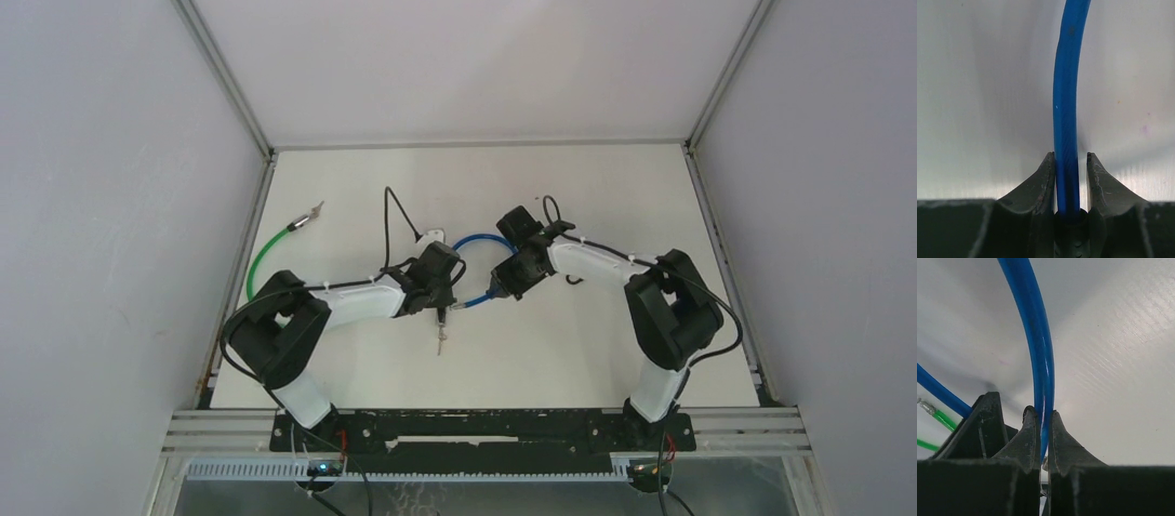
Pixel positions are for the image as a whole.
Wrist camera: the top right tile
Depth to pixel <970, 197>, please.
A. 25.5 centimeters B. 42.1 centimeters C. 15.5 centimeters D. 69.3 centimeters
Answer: C. 15.5 centimeters
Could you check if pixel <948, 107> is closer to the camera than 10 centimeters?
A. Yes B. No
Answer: B. No
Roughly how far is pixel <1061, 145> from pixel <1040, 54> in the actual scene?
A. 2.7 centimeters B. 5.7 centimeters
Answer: B. 5.7 centimeters
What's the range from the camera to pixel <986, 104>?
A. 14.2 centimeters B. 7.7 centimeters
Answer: A. 14.2 centimeters
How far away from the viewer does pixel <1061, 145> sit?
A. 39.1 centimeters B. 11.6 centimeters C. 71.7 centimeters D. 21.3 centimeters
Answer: B. 11.6 centimeters
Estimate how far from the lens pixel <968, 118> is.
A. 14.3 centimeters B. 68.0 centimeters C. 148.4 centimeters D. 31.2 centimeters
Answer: A. 14.3 centimeters
